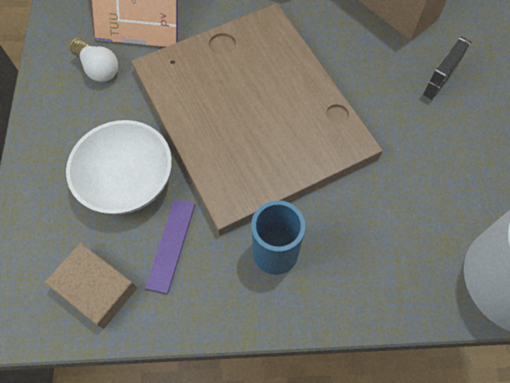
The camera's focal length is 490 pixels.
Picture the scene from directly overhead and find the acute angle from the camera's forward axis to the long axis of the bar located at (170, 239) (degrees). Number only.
14
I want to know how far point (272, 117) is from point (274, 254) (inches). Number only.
6.0
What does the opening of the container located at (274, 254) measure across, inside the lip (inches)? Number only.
1.3
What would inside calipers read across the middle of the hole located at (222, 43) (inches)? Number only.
1.1
